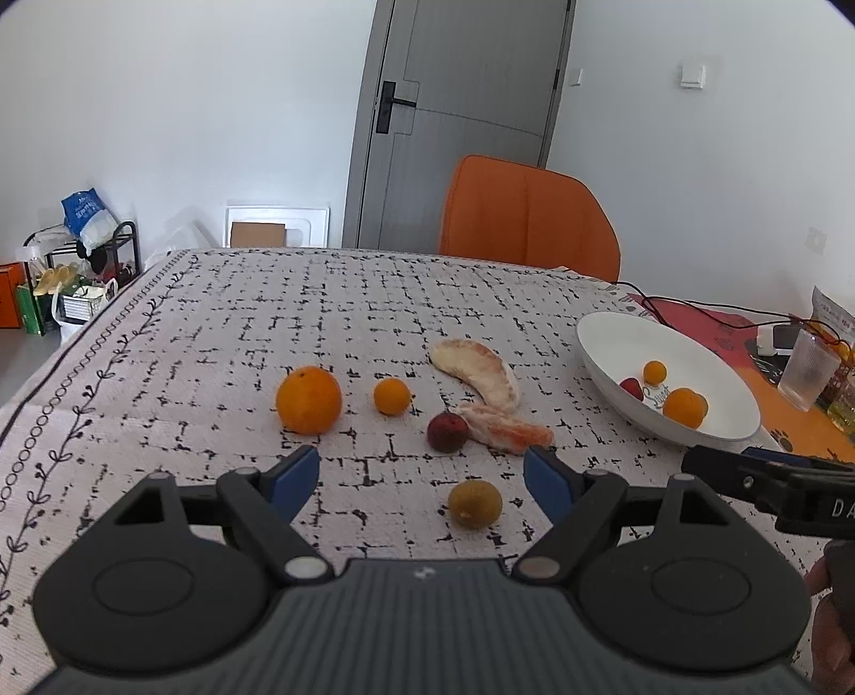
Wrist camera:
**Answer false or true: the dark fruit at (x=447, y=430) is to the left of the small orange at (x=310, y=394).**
False

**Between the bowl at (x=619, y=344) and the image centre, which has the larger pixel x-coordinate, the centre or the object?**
The object

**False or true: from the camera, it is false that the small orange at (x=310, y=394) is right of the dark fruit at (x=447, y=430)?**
True

